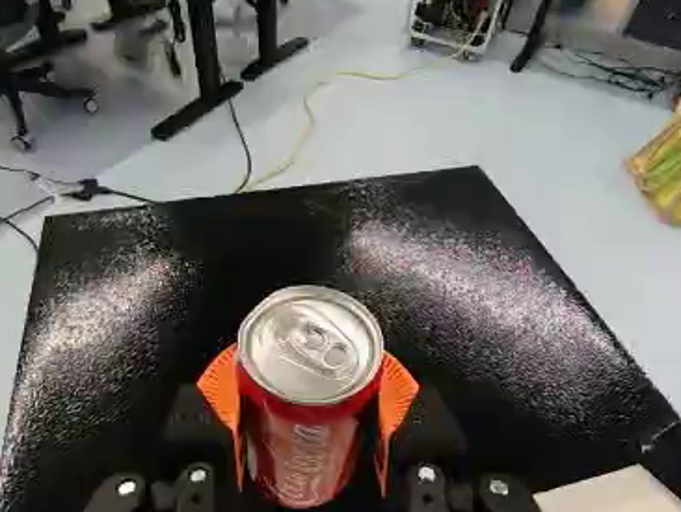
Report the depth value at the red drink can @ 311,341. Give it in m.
0.171m
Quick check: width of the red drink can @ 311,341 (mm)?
45mm
